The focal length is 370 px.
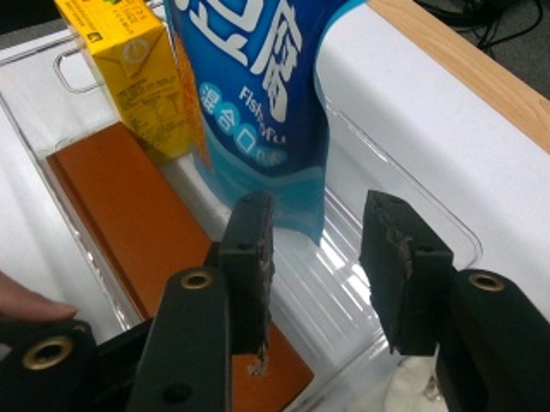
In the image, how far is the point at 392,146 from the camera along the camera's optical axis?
0.302 metres

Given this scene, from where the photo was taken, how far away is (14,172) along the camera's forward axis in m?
0.281

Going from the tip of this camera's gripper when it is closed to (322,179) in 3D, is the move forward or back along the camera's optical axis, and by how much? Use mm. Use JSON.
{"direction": "forward", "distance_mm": 80}

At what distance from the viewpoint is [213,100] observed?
7.02 inches

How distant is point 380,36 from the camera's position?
36.9cm

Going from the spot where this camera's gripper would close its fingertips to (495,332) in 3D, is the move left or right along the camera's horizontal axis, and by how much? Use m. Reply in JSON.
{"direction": "right", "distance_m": 0.023}

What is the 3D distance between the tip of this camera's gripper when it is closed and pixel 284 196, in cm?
9.3

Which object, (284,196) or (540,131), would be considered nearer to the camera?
(284,196)

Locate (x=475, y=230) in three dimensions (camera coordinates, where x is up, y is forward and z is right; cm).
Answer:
(-1.8, 26.8, 14.6)

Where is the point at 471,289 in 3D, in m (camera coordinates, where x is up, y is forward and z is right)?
(-0.015, 0.067, 0.036)

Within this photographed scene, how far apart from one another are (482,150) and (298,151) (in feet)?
0.702

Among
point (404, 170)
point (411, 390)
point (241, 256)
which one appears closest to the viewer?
point (241, 256)

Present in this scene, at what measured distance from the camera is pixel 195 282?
0.073 metres

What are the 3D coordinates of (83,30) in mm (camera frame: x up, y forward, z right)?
(91, 192, -99)

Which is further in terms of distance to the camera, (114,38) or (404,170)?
(404,170)

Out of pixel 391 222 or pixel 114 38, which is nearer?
pixel 391 222

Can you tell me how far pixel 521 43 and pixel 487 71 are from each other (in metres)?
1.300

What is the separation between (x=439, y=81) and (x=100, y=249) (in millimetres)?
315

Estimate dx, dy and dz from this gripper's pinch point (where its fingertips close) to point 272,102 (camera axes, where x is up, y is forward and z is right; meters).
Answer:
(0.046, 0.029, -0.012)

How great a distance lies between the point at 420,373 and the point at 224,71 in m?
0.150

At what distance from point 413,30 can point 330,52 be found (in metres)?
0.123

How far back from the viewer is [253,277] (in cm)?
7.6

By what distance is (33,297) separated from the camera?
0.163 metres

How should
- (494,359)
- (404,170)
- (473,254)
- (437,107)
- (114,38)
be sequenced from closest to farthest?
(494,359), (114,38), (473,254), (404,170), (437,107)

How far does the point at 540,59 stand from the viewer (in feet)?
4.362

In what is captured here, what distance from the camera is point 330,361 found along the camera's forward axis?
0.223m

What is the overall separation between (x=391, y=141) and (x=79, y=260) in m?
0.248
